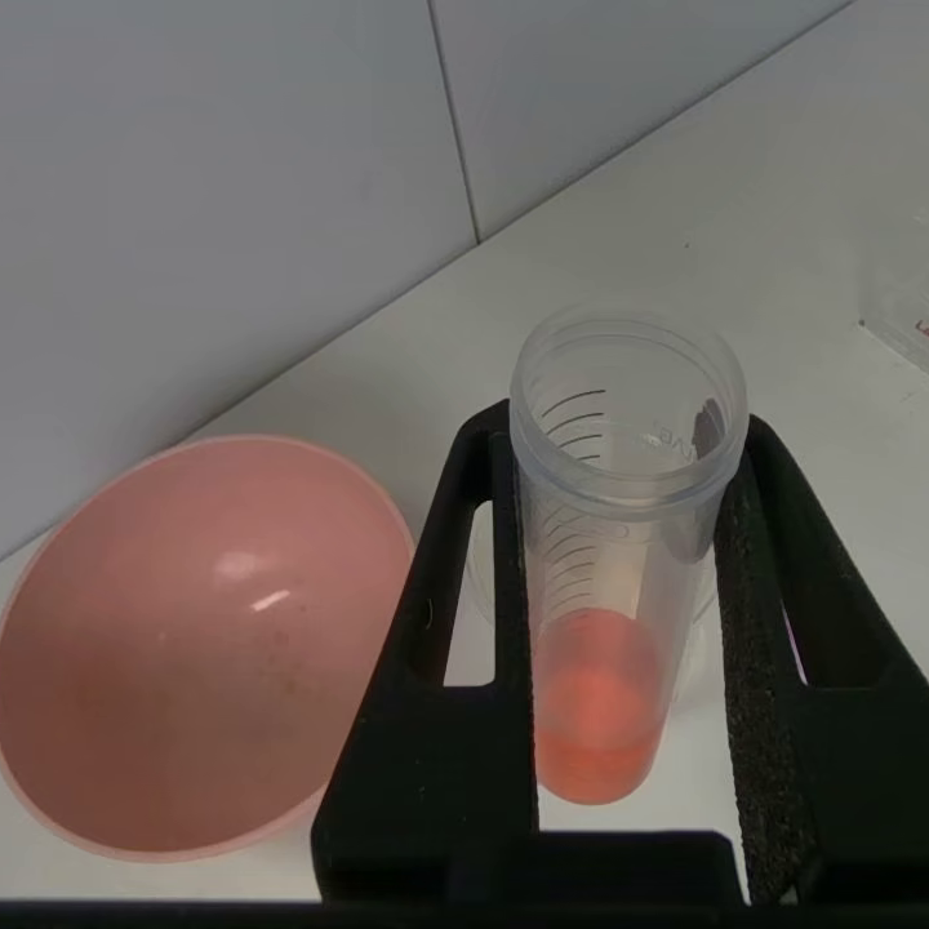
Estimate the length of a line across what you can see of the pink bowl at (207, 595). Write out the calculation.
Actual size ≈ 14.8 cm
Opposite edges: (105, 853), (268, 436)
Size in the image = √((268 - 105)² + (853 - 436)²) = 448 px
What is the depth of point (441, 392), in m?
0.415
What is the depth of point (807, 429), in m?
0.387
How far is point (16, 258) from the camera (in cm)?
29.8
